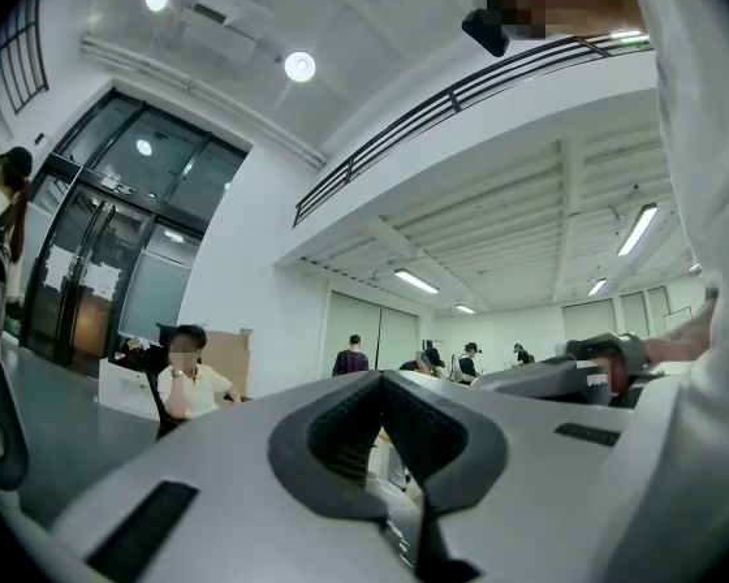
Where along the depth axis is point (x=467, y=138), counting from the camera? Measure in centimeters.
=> Roughly 100.0cm.
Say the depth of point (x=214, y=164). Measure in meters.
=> Roughly 2.898m.
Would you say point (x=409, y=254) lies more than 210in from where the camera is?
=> No.
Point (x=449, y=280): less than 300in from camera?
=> Yes.
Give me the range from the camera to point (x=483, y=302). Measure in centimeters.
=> Roughly 504.9cm.
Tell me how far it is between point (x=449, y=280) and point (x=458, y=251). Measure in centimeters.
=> Roughly 90.4cm.
